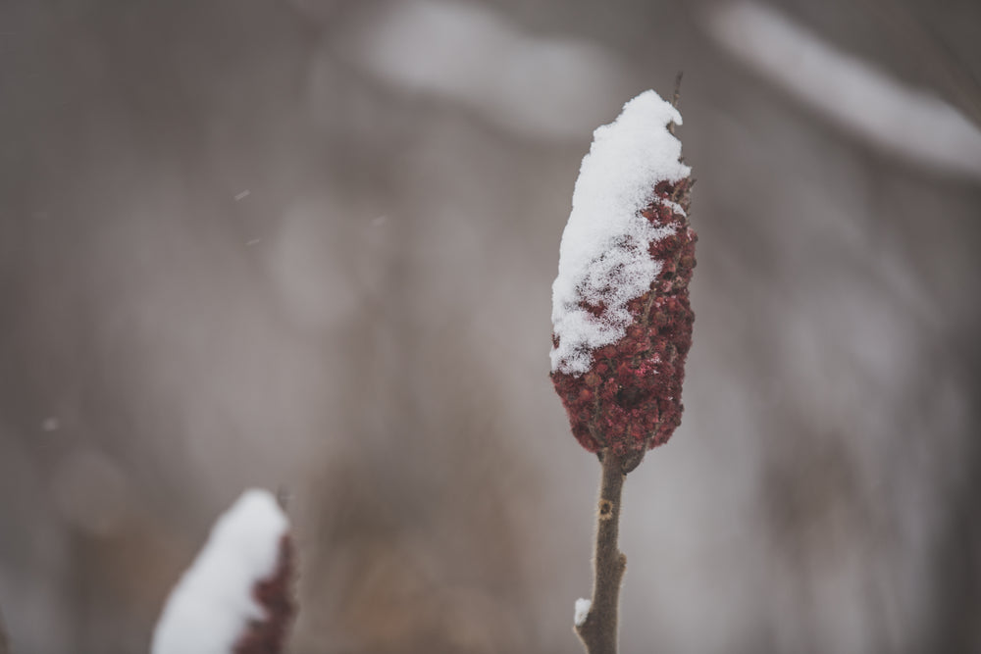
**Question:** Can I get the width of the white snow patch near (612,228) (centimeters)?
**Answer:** Best guess: 4.0 centimeters.

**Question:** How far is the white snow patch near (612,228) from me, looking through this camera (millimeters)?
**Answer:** Roughly 317 millimeters.

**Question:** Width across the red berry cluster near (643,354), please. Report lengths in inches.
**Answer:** About 1.7 inches.

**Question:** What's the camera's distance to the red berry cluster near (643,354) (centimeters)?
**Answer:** Roughly 32.0 centimeters.

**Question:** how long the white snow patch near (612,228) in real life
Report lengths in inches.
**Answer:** It measures roughly 4.4 inches.

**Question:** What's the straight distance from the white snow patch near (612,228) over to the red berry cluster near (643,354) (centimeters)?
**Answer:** Around 4.9 centimeters, point to point.

